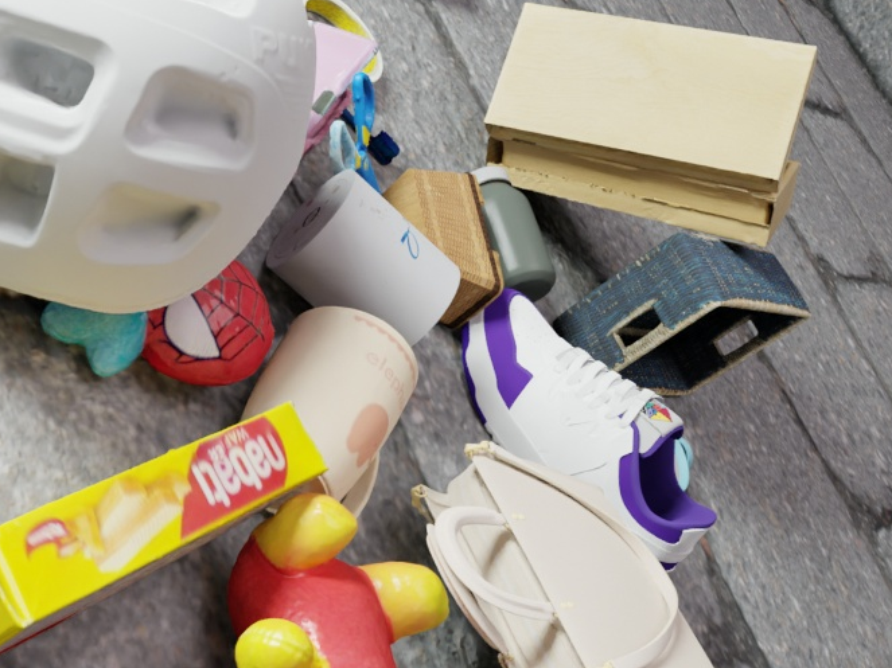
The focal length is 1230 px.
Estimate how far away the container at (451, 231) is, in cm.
91.3
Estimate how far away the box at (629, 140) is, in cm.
105.3
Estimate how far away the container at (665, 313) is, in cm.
104.7
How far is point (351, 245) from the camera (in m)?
0.781
